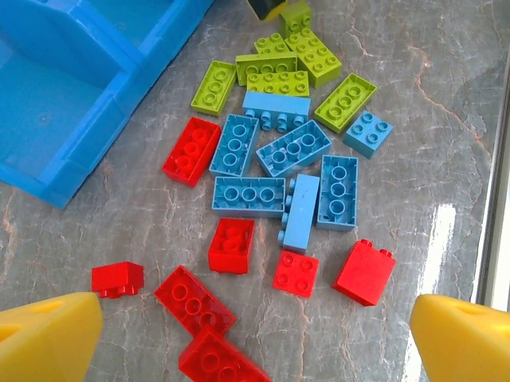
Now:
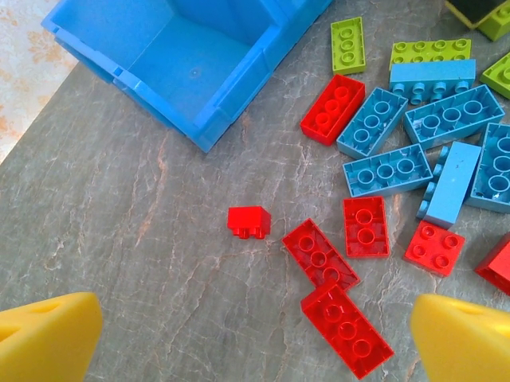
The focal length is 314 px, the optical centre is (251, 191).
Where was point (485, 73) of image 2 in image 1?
[316, 112]
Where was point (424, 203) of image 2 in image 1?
[281, 233]
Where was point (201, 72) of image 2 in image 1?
[51, 118]
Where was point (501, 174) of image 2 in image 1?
[338, 199]
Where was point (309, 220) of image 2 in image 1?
[180, 267]
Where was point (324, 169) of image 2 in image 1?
[192, 210]
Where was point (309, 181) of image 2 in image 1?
[179, 224]
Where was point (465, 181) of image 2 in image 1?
[311, 209]
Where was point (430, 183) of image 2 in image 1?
[284, 214]
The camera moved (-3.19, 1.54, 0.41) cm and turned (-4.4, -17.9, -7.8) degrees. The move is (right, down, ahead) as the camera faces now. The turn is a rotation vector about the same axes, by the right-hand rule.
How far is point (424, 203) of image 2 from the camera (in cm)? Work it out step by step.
Match in image 1: (281, 233)
Lens distortion: small
Without the rotation = (281, 233) rotated by (4.4, 17.9, 7.8) degrees = (381, 222)
Parallax in x = 381 − 424 = -43 px
Pixels from centre = 381 − 251 = 130 px
Depth = (focal length × move right − pixels from centre × move ahead) / parallax = (314 × (-3.19) − 130 × 0.41) / (-43) = (-1001.66 − 53.3) / (-43) = -1054.96 / (-43) = 24.5 cm
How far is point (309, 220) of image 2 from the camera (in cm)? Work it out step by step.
Match in image 1: (180, 267)
Lens distortion: small
Without the rotation = (180, 267) rotated by (4.4, 17.9, 7.8) degrees = (272, 237)
Parallax in x = 272 − 309 = -37 px
Pixels from centre = 272 − 251 = 21 px
Depth = (focal length × move right − pixels from centre × move ahead) / parallax = (314 × (-3.19) − 21 × 0.41) / (-37) = (-1001.66 − 8.61) / (-37) = -1010.27 / (-37) = 27.3 cm
